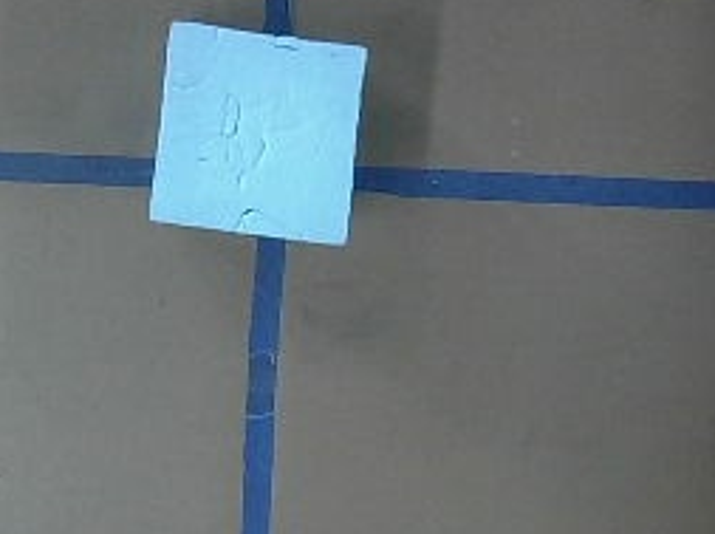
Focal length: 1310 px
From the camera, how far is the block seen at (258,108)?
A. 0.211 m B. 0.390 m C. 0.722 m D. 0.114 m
B

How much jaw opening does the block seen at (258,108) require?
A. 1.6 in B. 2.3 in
B

